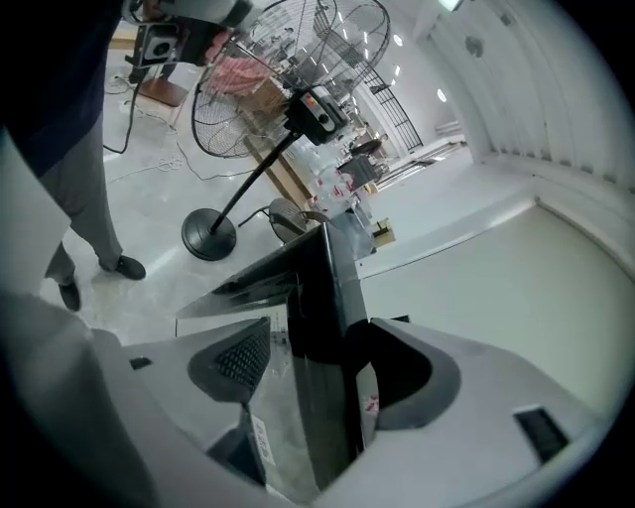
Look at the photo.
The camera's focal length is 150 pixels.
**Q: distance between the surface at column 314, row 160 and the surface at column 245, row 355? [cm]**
325

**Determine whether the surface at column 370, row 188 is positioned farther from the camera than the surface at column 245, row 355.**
Yes

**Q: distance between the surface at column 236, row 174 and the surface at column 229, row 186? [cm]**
22

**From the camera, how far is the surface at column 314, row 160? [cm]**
277

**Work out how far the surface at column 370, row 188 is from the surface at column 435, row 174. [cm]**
162

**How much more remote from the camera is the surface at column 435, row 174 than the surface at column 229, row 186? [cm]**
86

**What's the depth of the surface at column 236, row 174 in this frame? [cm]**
138

